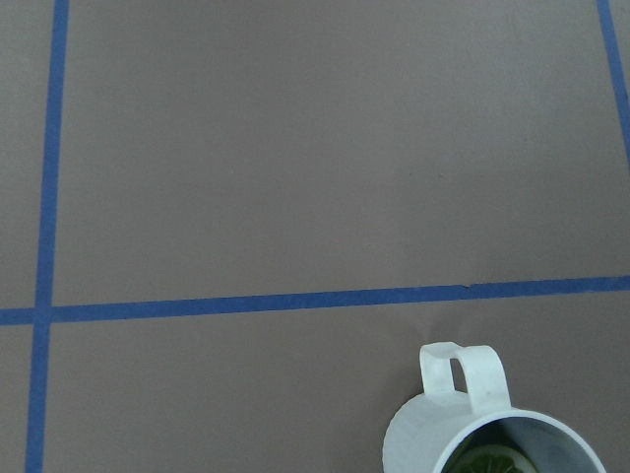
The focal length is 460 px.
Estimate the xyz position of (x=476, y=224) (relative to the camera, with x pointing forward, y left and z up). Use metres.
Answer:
(0.309, -0.109, 0.010)

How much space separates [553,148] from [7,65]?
15.03 inches

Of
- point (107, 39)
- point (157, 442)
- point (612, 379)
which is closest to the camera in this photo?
point (157, 442)

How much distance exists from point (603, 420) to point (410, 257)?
16.0 centimetres

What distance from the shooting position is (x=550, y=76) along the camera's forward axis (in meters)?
0.333

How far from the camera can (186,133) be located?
1.012 feet

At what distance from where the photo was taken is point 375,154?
31.4cm

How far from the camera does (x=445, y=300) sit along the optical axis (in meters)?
0.299

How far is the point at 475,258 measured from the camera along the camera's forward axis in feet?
1.001

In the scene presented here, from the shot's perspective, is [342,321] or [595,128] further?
[595,128]

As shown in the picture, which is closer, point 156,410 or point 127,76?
point 156,410

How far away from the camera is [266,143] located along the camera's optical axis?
0.311 meters

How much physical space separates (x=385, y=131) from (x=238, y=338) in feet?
0.558

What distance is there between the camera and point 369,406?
0.284 metres

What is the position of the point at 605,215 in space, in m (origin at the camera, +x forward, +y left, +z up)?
(0.316, -0.201, 0.017)

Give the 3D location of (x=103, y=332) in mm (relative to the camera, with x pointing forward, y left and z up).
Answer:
(282, 130, -58)

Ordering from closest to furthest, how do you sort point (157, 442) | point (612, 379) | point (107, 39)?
point (157, 442) < point (612, 379) < point (107, 39)

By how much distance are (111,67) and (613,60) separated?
0.363 metres

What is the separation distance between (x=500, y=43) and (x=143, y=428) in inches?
14.01

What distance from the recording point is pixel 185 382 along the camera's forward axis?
28.0cm

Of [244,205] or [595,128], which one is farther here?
[595,128]

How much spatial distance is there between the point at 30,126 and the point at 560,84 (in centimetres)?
37.1

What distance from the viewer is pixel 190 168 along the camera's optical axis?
304mm
